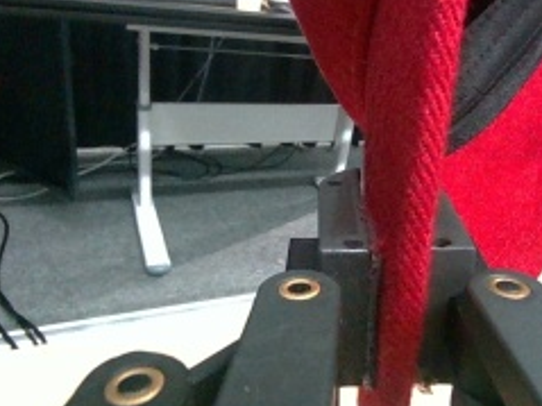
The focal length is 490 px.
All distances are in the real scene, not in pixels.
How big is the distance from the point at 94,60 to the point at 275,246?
973 mm

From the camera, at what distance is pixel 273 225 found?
1.792 metres

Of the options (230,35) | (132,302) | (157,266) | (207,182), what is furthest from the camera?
(207,182)

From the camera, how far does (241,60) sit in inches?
75.87

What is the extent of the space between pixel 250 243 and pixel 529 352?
163.0 cm

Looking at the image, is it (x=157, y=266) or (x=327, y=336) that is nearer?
(x=327, y=336)

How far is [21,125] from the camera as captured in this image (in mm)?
1634

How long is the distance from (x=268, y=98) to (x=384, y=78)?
6.664ft

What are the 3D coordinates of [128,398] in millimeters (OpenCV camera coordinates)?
(-16, 22, 59)

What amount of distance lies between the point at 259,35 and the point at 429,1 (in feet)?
3.483

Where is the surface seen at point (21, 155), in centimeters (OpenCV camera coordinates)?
(-80.7, -15.6, 170.6)

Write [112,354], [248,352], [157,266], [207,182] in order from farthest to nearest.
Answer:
1. [207,182]
2. [157,266]
3. [112,354]
4. [248,352]

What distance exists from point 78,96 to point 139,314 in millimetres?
1002

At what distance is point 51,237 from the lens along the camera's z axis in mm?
1596

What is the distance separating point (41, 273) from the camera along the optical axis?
144.6 centimetres

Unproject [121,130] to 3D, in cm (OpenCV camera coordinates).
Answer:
(-59.7, -29.5, 207.2)

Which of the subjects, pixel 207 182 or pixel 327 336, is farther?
pixel 207 182

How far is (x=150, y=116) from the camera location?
1.638 metres

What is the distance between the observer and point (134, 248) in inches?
62.69

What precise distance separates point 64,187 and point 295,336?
166.6 centimetres

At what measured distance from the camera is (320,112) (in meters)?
1.836

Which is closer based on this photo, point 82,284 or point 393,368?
point 393,368

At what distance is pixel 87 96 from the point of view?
6.448 ft
